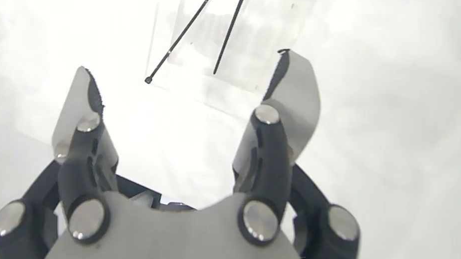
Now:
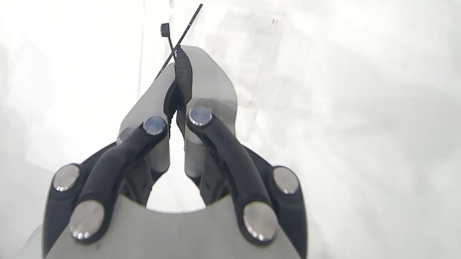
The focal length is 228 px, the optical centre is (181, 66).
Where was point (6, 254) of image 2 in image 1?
out of view
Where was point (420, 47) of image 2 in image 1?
[434, 44]
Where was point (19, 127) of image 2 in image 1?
[10, 96]
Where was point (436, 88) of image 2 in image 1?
[440, 85]
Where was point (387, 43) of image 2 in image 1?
[403, 37]
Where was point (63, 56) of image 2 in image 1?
[62, 25]
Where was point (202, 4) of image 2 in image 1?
out of view
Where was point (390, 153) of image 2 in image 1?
[385, 144]
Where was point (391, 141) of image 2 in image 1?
[388, 132]
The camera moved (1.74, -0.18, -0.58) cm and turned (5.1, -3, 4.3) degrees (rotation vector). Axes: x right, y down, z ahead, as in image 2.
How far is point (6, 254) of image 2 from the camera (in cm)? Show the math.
In image 1: out of view, so can't triangulate
Depth by eye ≈ 257.1 cm
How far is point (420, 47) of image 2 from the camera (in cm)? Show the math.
In image 1: (434, 44)
Lens distortion: small
Without the rotation = (434, 44) rotated by (-5.1, 3, -4.3) degrees = (458, 43)
Disparity in x = 458 - 420 = 38 px
Pixels from centre = 458 - 181 = 277 px
Depth = (focal length · move right - pixels from centre · move ahead) / disparity = (228 · 1.74 - 277 · (-0.58)) / 38 = (396.72 - (-160.66)) / 38 = 557.38 / 38 = 14.7 cm
